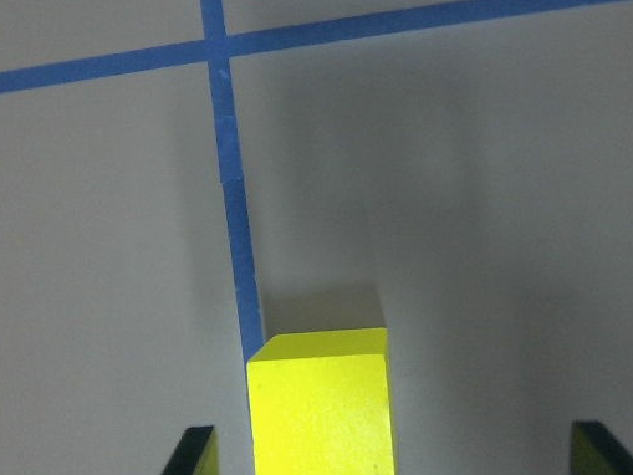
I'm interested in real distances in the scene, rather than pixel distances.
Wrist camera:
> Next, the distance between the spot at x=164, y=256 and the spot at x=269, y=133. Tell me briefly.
Somewhere around 71 millimetres.
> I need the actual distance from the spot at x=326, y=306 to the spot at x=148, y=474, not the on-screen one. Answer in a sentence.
I get 110 millimetres.
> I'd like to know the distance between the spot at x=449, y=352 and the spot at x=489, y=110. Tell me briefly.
Roughly 104 millimetres in a straight line.
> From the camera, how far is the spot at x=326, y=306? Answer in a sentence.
It's about 250 millimetres away.
